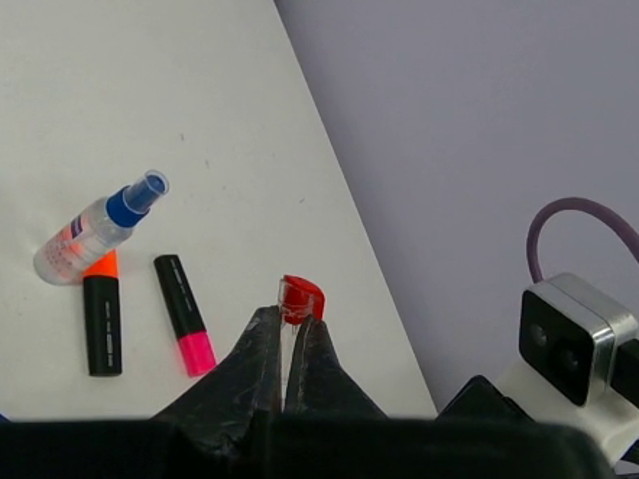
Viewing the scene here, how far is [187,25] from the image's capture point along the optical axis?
0.666m

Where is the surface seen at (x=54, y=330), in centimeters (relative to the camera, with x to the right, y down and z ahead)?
(-18.3, 6.3, 38.6)

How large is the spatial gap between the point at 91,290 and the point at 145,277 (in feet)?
0.204

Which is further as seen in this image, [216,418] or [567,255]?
[567,255]

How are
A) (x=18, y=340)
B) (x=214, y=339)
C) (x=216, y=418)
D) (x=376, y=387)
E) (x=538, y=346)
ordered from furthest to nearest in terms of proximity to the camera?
(x=376, y=387) → (x=214, y=339) → (x=18, y=340) → (x=538, y=346) → (x=216, y=418)

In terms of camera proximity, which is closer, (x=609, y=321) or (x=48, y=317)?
(x=609, y=321)

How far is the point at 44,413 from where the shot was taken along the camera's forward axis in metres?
0.358

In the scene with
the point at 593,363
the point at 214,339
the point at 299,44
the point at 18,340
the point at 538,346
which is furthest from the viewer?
the point at 299,44

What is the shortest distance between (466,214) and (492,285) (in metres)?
0.098

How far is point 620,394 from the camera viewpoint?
221mm

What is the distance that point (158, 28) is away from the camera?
0.622 m

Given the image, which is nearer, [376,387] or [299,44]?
[376,387]

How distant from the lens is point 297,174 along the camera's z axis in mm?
716

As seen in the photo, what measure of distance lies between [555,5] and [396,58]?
21.1 cm

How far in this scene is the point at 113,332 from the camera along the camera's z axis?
0.406 metres

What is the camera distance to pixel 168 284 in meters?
0.469

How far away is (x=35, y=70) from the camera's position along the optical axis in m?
0.469

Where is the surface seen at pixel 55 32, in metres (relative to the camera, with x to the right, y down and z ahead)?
(-0.233, -0.182, 0.505)

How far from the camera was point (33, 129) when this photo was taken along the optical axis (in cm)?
44.4

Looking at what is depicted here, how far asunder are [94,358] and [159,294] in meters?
0.090

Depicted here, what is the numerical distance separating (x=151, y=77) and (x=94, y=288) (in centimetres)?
26.2

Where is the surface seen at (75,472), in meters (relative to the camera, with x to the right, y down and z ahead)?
(-0.014, 0.014, 0.032)

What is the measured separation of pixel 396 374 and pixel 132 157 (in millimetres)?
404
